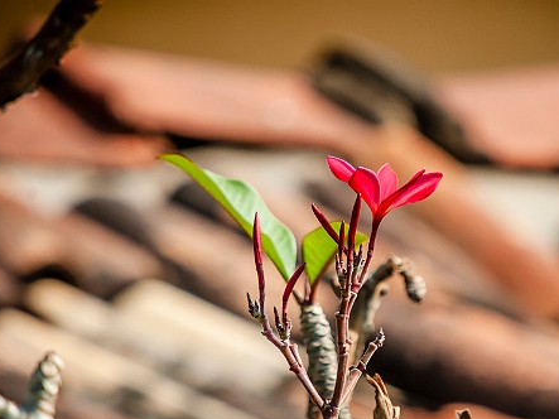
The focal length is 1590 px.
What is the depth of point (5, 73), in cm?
113.6
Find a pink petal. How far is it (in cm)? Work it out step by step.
Pixel: (410, 192)
Endpoints: (375, 215), (441, 173)
Apparent size = sqrt((441 - 375)**2 + (215 - 173)**2) = 78 px
Real size ~ 5.1 cm
Depth = focal length * real size / apparent size = 1590 * 5.1 / 78 = 104.0 cm
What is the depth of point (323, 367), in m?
1.142
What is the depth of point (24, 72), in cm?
112.9
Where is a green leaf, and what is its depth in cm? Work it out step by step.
Pixel: (245, 211)
Endpoints: (165, 154), (294, 258)
Apparent size = sqrt((294 - 165)**2 + (258 - 154)**2) = 166 px
Real size ~ 12.0 cm
Depth = focal length * real size / apparent size = 1590 * 12.0 / 166 = 114.9 cm
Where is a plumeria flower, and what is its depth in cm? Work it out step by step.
Pixel: (384, 186)
Endpoints: (332, 173), (429, 194)
Apparent size = sqrt((429 - 332)**2 + (194 - 173)**2) = 99 px
Real size ~ 6.5 cm
Depth = focal length * real size / apparent size = 1590 * 6.5 / 99 = 104.4 cm
